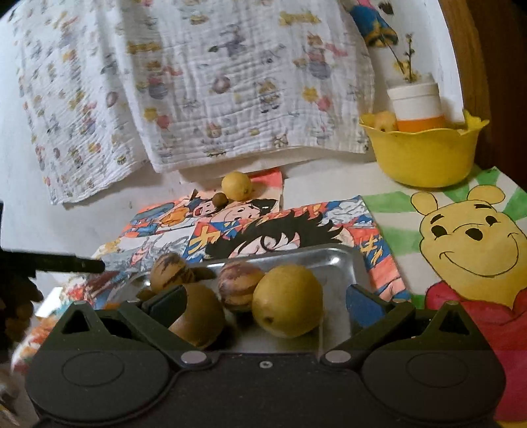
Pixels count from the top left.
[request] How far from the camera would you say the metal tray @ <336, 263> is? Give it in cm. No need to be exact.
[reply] 24 cm
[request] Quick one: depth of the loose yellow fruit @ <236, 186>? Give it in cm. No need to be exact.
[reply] 44 cm
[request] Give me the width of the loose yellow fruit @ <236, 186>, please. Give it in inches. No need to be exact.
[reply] 2 in
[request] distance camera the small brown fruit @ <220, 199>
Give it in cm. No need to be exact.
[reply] 47 cm
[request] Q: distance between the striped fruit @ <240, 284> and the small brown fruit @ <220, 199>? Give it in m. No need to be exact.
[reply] 0.29 m
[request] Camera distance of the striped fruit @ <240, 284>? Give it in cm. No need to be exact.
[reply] 20 cm
